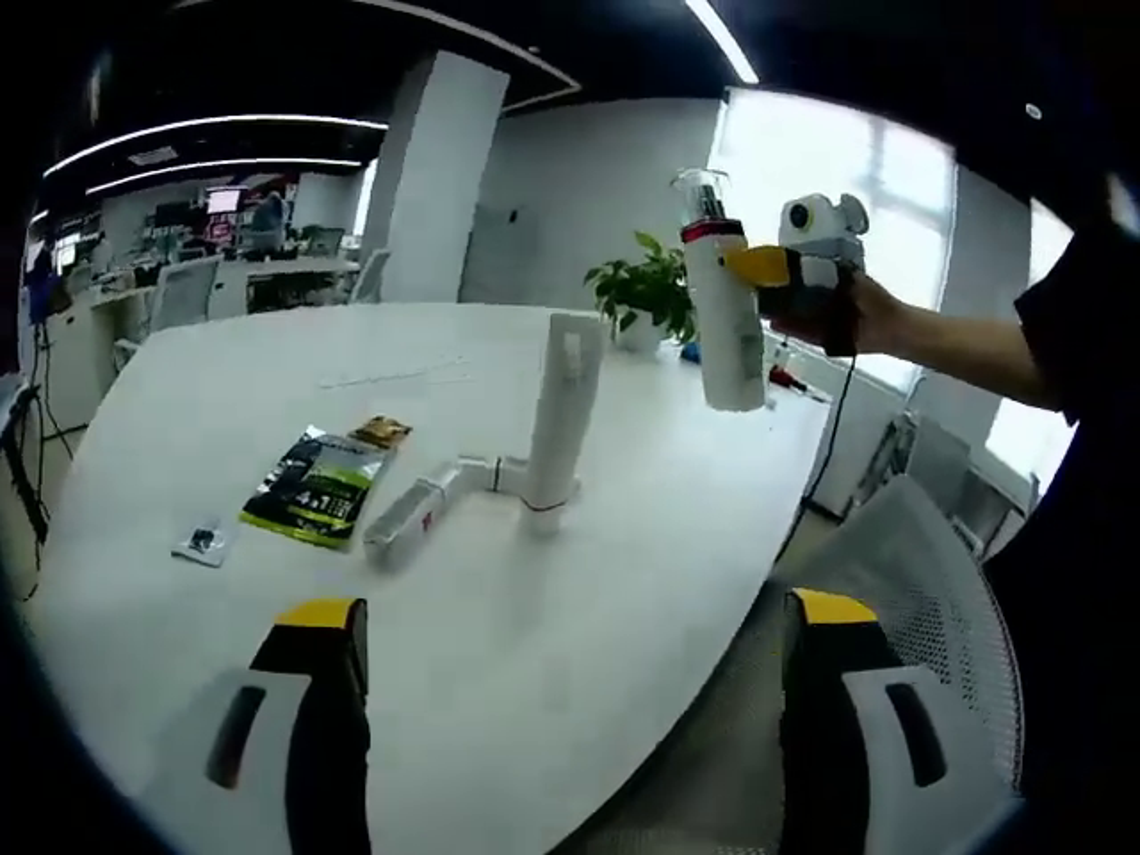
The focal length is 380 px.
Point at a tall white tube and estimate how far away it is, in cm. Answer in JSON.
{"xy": [576, 342], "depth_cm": 25.2}
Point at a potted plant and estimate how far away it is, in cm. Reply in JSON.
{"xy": [643, 301], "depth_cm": 101.6}
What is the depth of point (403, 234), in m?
2.40
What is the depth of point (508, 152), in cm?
309.2
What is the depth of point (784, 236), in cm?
27.2
